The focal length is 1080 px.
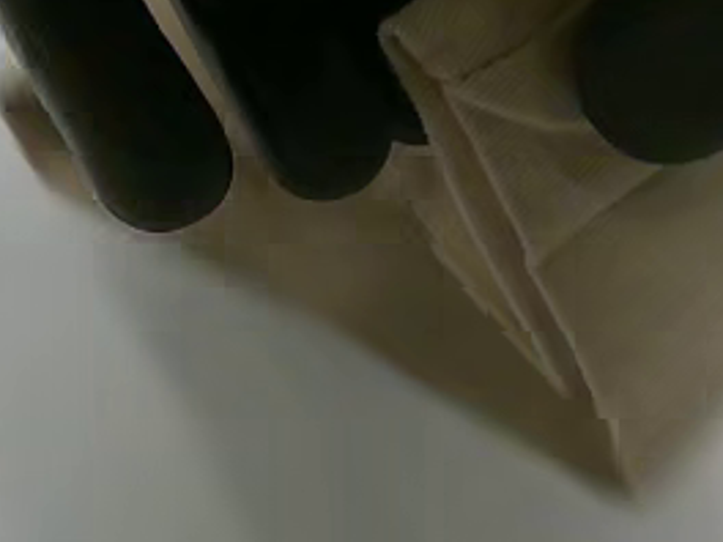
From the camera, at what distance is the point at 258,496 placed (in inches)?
7.43

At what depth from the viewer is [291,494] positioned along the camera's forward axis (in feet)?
0.614

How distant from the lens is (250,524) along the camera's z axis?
187 mm

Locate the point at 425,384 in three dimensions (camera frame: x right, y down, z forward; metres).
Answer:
(0.012, 0.020, 0.192)

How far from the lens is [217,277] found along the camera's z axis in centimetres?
21.0

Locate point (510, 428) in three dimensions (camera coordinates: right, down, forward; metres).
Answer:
(0.026, 0.027, 0.185)

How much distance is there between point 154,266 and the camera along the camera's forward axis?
0.215 m

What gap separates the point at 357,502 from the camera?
0.603 feet

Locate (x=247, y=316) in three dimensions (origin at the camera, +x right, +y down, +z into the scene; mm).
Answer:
(-21, 8, 204)

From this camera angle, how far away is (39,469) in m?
0.203

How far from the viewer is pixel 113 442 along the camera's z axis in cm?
20.1

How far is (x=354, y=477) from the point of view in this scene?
18.5 centimetres
